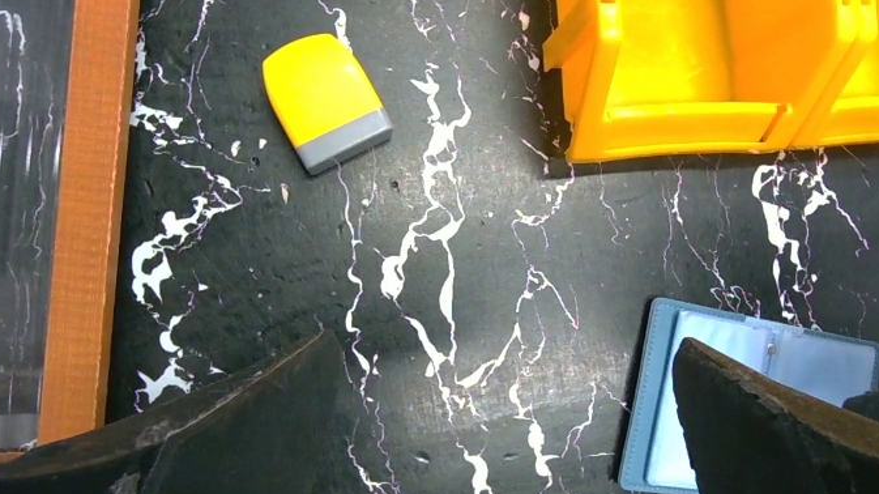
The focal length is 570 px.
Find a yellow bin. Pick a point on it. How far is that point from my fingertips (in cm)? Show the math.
Where the fingertips would meet: pixel (502, 343), depth ≈ 14.9 cm
Yellow bin: pixel (703, 60), depth ≈ 31.1 cm
Forward = object depth - fingertip depth = 31.1 - 14.9 = 16.2 cm
Right of the fingertips ≈ 10.9 cm
Down from the fingertips ≈ -13.7 cm
Distance = √(forward² + right² + down²) = √(16.2² + 10.9² + (-13.7)²) = 23.9 cm
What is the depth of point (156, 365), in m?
0.251
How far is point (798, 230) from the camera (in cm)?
33.1
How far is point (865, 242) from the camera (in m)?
0.343
